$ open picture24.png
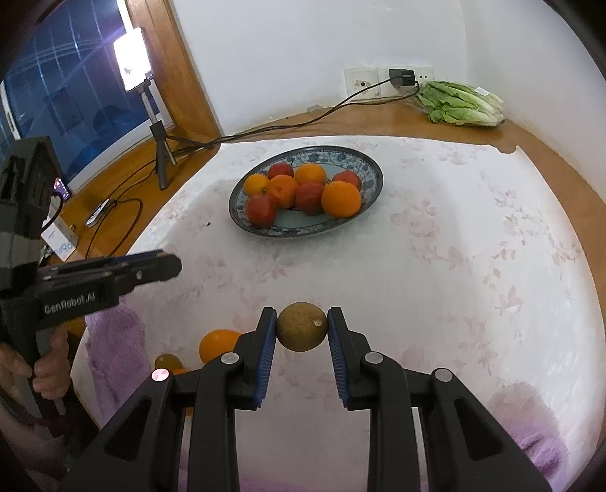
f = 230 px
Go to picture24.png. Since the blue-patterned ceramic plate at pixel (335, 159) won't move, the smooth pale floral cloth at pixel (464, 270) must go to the left in the image to meet it.
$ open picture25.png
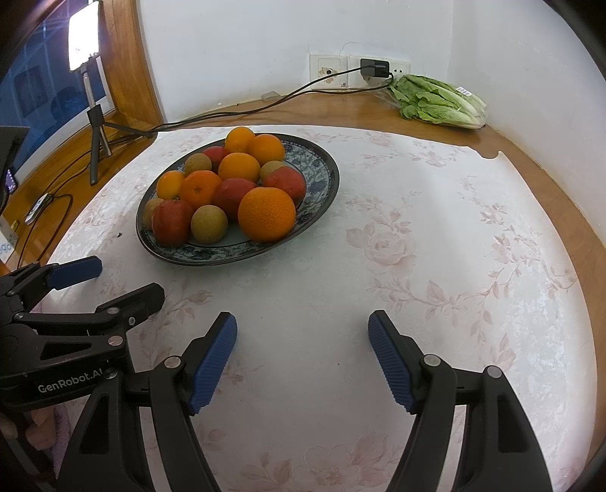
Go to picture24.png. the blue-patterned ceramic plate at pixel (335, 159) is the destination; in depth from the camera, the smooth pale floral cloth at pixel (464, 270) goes farther
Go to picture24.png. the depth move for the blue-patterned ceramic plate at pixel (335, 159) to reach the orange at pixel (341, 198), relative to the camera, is closer
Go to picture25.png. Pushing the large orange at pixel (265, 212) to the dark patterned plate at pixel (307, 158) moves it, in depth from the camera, farther
